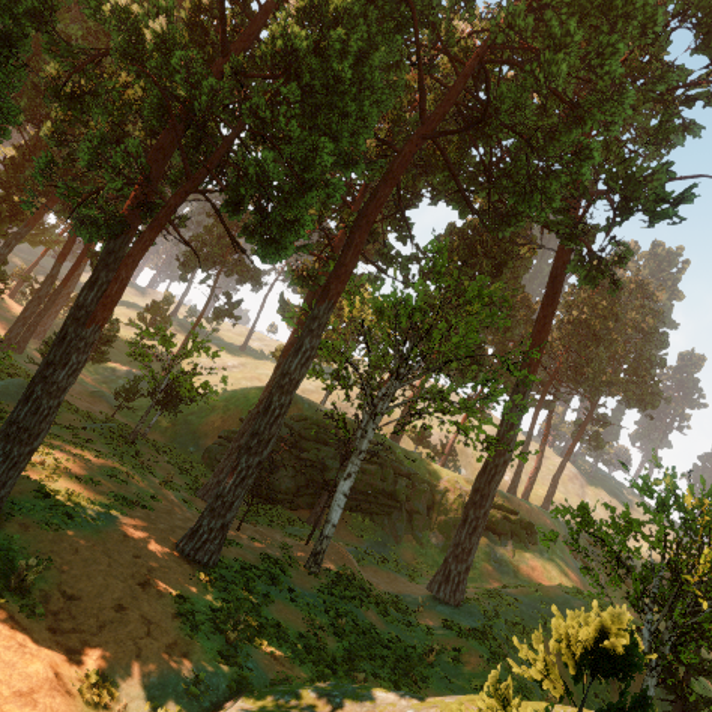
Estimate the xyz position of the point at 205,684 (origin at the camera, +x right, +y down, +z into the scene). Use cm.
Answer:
(-346, 755, 1113)

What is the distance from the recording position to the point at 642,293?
210 ft

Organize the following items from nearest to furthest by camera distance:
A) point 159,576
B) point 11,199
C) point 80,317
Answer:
1. point 159,576
2. point 80,317
3. point 11,199

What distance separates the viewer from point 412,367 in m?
24.0

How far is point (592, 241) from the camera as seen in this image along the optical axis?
36.9 metres

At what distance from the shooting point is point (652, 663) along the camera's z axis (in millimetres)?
14561

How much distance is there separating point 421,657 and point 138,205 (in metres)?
20.4

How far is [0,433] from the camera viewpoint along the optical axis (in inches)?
618

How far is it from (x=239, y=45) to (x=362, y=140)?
6.07 metres

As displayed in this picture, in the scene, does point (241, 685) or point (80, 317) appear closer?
point (241, 685)

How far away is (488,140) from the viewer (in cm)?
2475

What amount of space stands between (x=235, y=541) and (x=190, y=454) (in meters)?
16.7

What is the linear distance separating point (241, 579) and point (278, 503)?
1829 cm

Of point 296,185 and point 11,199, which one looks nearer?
point 296,185

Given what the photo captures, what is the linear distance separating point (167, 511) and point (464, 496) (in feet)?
92.8

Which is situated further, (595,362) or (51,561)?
(595,362)

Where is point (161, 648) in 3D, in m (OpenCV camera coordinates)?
(-4.62, 6.97, 11.55)

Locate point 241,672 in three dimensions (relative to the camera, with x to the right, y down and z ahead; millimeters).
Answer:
(-2829, 7833, 11968)

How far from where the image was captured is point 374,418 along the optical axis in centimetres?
2346

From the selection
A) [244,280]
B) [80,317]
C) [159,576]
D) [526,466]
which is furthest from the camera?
[526,466]

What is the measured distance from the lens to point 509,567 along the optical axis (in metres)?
38.0

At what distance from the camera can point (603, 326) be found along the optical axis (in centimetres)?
5297

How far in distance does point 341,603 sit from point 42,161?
19.0m
